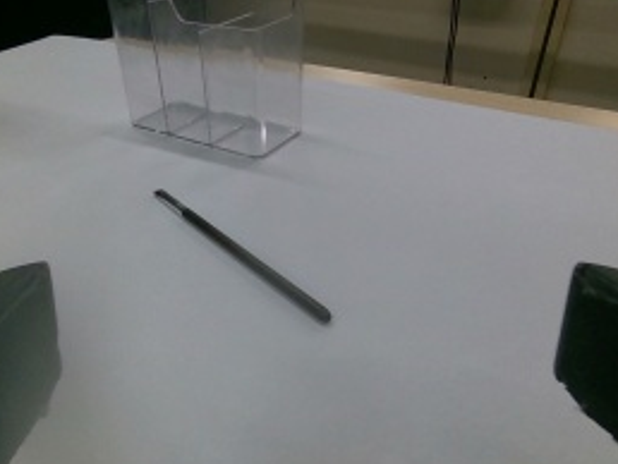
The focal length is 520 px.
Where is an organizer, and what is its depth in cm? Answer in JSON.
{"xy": [207, 29], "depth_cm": 31.8}
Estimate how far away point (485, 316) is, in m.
0.222
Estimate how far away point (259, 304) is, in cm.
23.5
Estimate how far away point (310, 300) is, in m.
0.229
